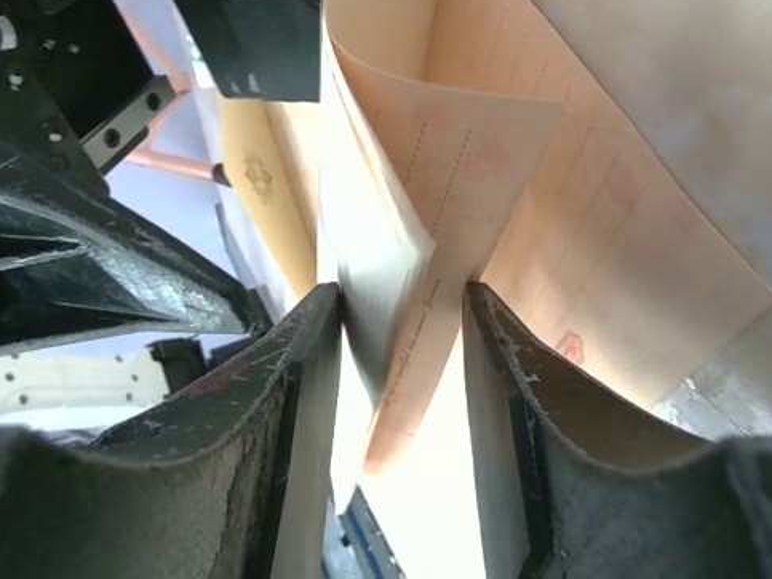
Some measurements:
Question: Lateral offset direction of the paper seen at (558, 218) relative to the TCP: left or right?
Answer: right

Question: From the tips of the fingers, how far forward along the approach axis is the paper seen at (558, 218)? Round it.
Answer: approximately 1 centimeter

